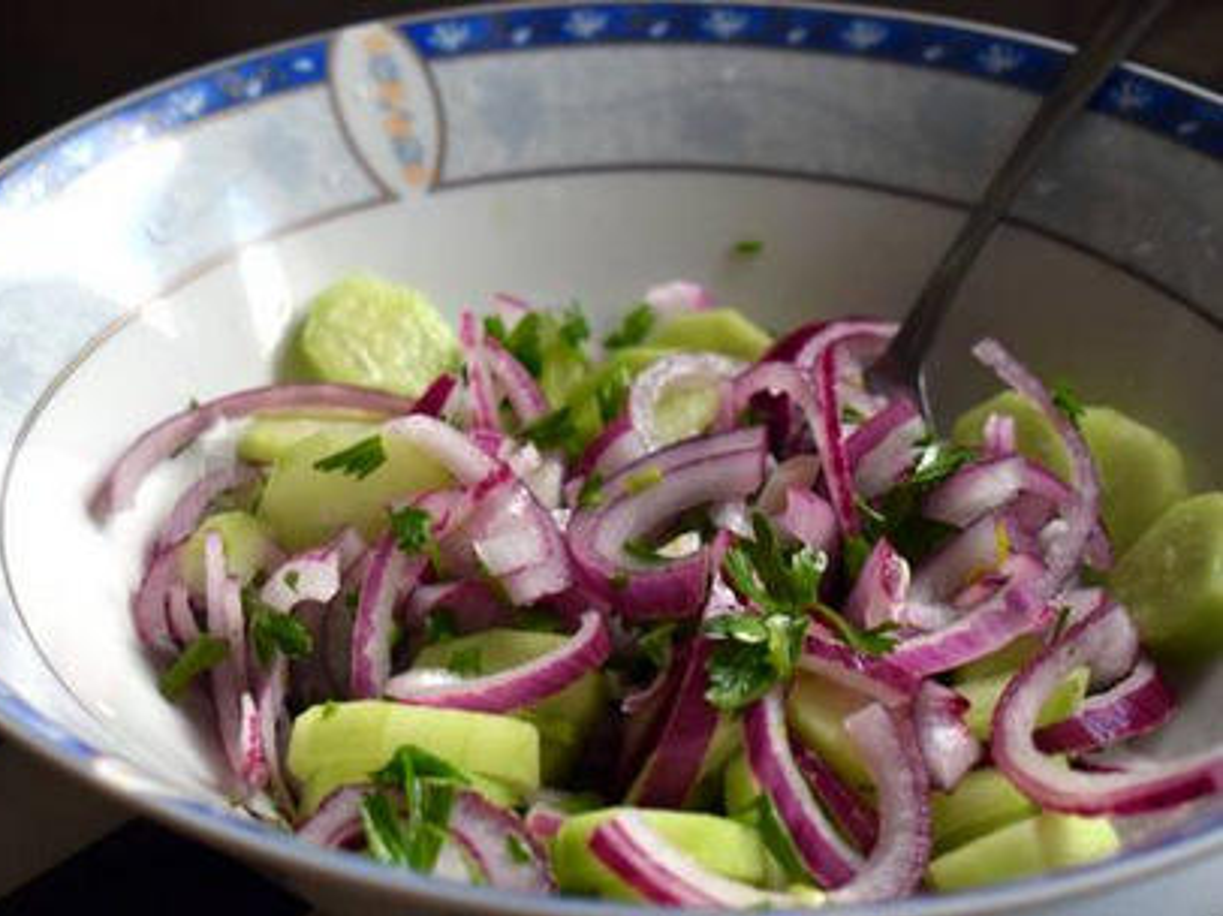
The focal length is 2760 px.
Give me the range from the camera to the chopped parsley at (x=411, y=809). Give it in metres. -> 0.415 m
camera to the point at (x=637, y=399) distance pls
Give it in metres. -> 0.513 m
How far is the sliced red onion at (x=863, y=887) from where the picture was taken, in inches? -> 16.2 in
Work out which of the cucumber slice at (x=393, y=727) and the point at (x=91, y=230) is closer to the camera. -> the cucumber slice at (x=393, y=727)
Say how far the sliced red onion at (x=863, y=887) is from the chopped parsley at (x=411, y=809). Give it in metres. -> 0.068 m
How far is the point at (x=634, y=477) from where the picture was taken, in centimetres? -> 48.8 cm
